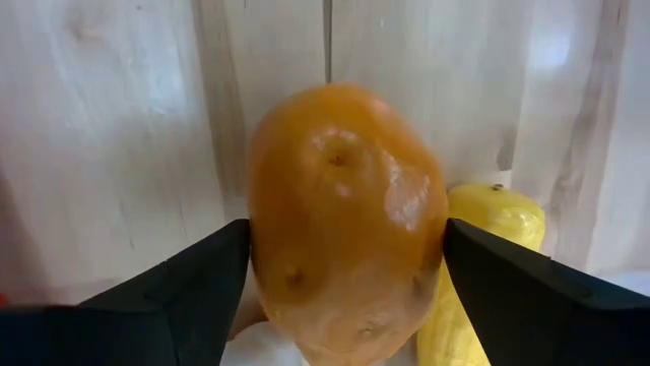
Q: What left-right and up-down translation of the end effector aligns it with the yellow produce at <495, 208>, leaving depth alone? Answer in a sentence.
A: Move the gripper 5.4 cm to the right and 0.2 cm up.
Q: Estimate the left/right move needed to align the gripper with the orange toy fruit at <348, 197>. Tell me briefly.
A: Looks like 0.4 cm to the left.
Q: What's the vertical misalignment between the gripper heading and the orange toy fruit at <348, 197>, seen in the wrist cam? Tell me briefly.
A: Approximately 2.2 cm up.
